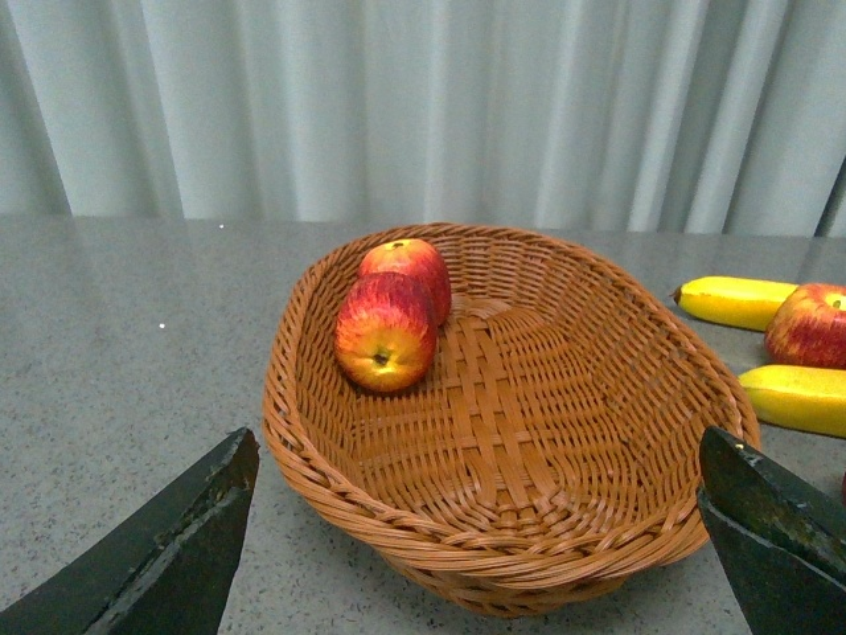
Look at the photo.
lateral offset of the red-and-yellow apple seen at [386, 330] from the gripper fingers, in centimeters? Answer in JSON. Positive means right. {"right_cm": -3.0}
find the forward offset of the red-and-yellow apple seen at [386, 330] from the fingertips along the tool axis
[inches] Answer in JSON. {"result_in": 7.6}
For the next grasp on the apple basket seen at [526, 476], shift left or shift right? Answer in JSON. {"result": "right"}
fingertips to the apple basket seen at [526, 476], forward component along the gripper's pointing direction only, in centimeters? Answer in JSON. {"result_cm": 12.6}
